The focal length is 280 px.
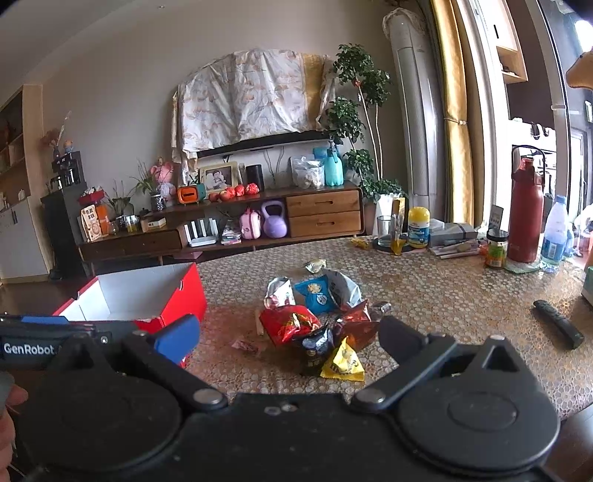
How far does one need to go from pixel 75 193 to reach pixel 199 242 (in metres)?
1.461

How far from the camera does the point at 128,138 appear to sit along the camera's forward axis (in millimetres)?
2047

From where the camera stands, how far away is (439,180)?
167.3 cm

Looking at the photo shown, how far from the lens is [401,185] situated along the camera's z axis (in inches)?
77.51

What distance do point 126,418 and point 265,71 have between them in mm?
2160

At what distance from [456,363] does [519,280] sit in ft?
2.074

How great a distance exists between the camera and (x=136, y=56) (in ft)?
5.774

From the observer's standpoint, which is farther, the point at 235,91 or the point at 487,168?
the point at 235,91

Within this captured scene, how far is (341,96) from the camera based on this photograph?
5.898ft

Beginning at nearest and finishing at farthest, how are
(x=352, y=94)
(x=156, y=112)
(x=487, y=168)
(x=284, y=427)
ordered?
(x=284, y=427), (x=487, y=168), (x=352, y=94), (x=156, y=112)

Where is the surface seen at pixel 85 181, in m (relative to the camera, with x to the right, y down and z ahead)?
(-2.114, -0.729, 2.189)

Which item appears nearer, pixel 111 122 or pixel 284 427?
pixel 284 427

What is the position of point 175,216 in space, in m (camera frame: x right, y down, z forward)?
(-0.925, -0.287, 2.073)

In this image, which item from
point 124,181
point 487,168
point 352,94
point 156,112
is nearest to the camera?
point 487,168

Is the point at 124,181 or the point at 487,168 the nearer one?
the point at 487,168

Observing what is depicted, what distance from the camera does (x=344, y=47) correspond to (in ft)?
4.789

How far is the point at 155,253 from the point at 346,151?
171.8 centimetres

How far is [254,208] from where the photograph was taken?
203.6 centimetres

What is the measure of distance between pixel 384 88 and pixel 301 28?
32.98 inches

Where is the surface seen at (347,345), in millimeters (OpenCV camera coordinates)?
(79, 128, 363)

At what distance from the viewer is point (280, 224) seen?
1.953 metres

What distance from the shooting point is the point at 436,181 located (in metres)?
1.681

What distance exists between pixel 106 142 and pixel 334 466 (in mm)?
2892
